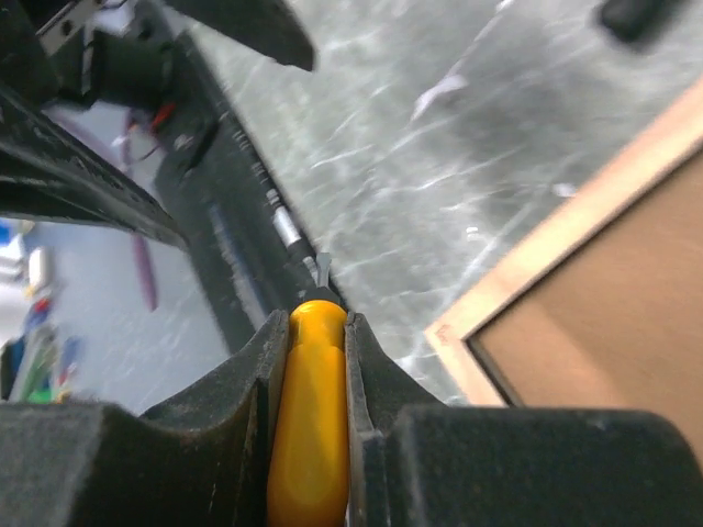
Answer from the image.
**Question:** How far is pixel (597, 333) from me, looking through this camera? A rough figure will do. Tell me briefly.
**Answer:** The camera sees pixel (597, 333) at a depth of 19 centimetres.

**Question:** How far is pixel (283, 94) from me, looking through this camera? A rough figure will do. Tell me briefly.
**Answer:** The camera sees pixel (283, 94) at a depth of 33 centimetres.

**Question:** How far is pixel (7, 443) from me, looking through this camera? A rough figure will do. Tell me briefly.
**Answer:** The camera sees pixel (7, 443) at a depth of 3 centimetres.

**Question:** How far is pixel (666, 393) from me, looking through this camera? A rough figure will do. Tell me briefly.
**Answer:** The camera sees pixel (666, 393) at a depth of 17 centimetres.

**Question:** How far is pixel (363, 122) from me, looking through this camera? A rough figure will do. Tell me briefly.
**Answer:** The camera sees pixel (363, 122) at a depth of 28 centimetres.

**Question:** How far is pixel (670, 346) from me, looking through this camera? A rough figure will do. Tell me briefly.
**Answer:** The camera sees pixel (670, 346) at a depth of 17 centimetres.

